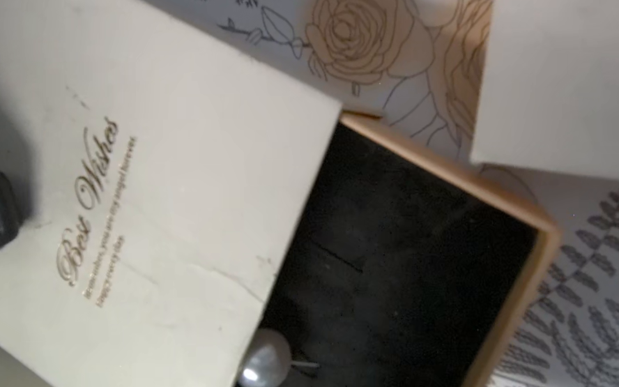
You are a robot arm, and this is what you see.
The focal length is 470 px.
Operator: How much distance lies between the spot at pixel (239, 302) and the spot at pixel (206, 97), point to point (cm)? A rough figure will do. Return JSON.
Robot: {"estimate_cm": 4}
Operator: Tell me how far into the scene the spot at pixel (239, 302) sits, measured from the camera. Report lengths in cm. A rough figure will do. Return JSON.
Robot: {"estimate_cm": 10}
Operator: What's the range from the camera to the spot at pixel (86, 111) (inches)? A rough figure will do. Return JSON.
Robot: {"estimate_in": 5}
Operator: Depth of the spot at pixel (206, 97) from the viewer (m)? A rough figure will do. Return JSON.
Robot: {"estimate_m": 0.10}
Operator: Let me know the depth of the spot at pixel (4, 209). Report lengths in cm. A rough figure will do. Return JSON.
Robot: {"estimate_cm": 12}
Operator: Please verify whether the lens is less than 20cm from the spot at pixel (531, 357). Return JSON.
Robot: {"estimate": true}
